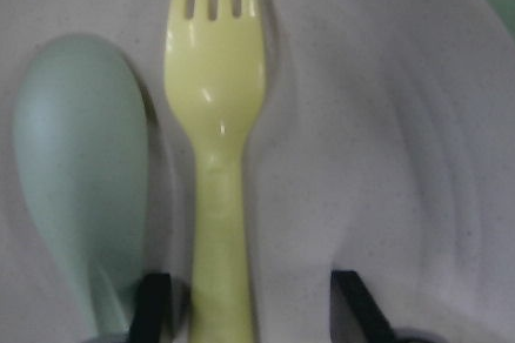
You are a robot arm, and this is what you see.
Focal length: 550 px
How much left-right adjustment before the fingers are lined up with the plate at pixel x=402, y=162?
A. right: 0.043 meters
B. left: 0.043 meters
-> A
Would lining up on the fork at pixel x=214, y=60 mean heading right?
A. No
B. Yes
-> A
